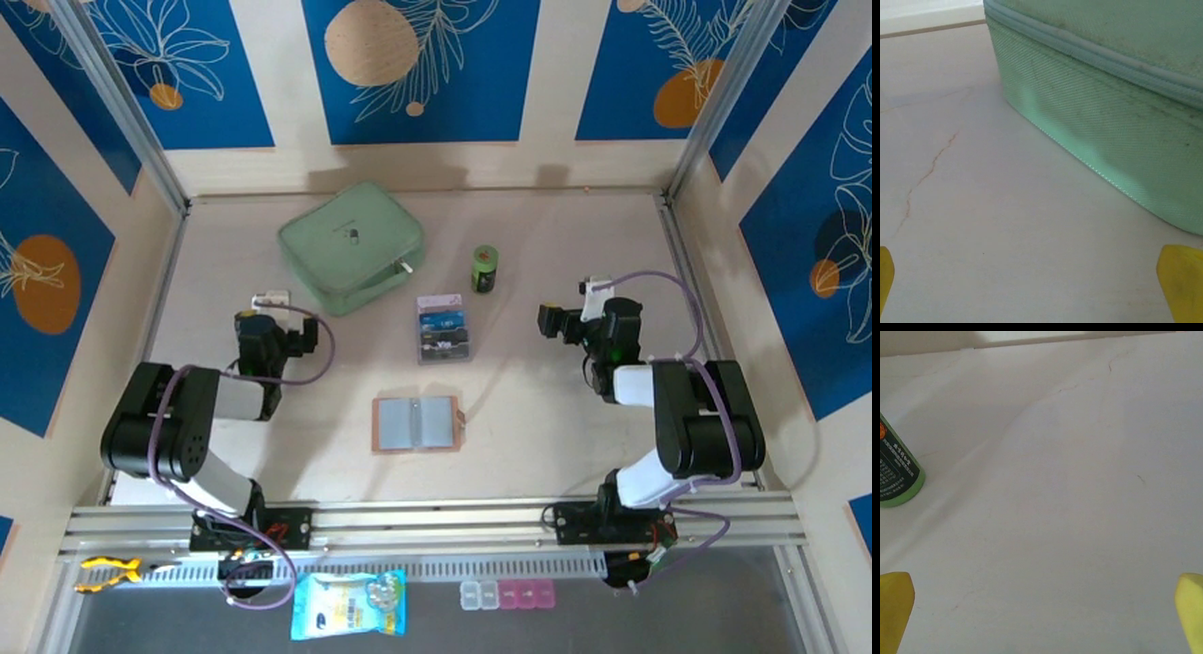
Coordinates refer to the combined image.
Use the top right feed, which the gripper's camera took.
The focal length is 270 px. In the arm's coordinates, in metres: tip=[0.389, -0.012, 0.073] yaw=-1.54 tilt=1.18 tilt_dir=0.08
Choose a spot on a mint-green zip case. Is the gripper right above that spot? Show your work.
Mint-green zip case: pixel (1127, 101)
Going straight down, the gripper lands at: (1039, 304)
Error right in the image ≈ 0.052 m
Error up in the image ≈ 0.068 m
Image right, in the arm's axes = (cos(yaw), sin(yaw)) = (cos(-1.54), sin(-1.54)) = (0.031, -1.000)
Image up, in the arm's axes = (-sin(yaw), cos(yaw)) = (1.000, 0.031)
Move = error right × image right + error up × image up = 0.052 × (0.031, -1.000) + 0.068 × (1.000, 0.031) = (0.070, -0.050) m
New position = tip + move = (0.389, -0.012) + (0.070, -0.050) = (0.459, -0.062) m
Length of the move = √(0.070² + (-0.050)²) = 0.086 m
Lined up (within 0.02 m)? 0.086 ≥ 0.02, so no
